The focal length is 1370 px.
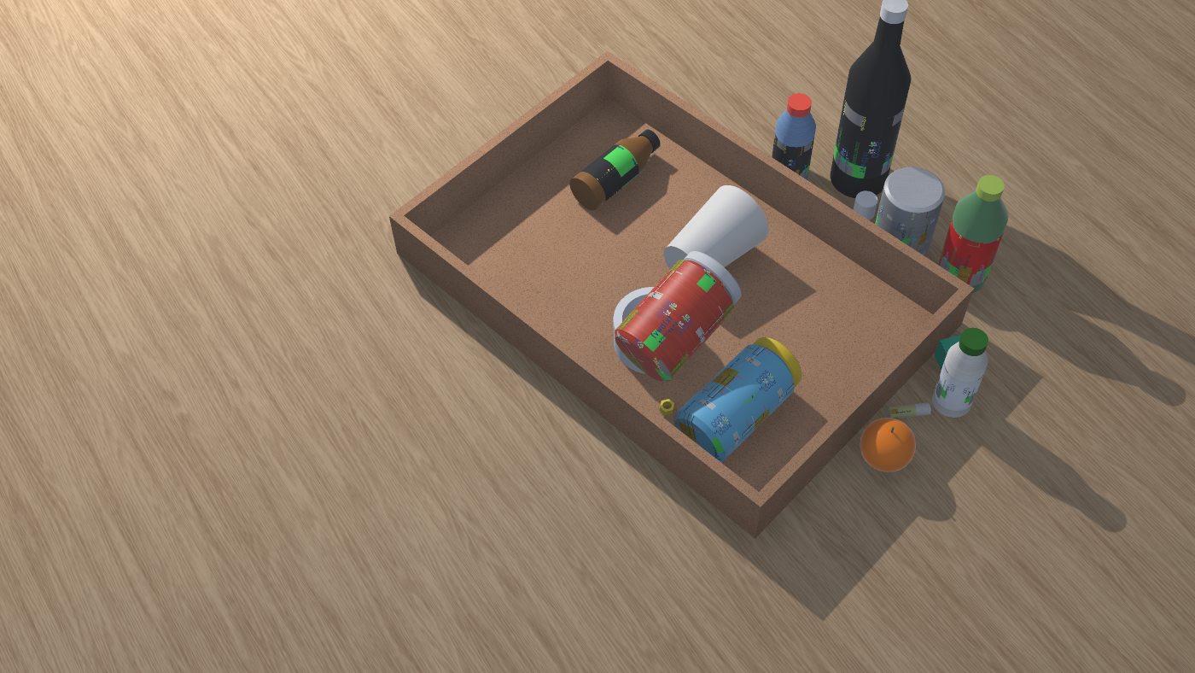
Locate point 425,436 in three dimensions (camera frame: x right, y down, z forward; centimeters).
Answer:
(-20.3, 11.8, 161.1)

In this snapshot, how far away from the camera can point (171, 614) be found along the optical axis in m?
1.49

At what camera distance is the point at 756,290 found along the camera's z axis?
1723 millimetres

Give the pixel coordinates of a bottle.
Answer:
[795,135]

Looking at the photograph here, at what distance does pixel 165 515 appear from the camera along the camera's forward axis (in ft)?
5.11

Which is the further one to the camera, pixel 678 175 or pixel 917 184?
pixel 678 175

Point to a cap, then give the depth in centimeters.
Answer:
(865, 204), 176.9 centimeters

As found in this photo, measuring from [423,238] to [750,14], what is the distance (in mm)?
657

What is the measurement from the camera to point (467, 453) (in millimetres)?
1597

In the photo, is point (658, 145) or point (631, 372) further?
point (658, 145)

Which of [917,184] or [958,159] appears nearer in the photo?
[917,184]

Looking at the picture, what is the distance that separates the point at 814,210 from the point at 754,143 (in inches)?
7.03

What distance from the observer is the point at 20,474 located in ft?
5.22

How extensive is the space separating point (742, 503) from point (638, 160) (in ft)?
1.72

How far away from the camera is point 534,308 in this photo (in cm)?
171.2

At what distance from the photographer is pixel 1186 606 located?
1.47 metres

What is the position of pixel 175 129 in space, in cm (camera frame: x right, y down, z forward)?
(-58.8, -28.8, 190.2)

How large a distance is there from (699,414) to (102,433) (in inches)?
27.90

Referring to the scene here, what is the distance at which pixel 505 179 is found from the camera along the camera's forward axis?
6.023 feet
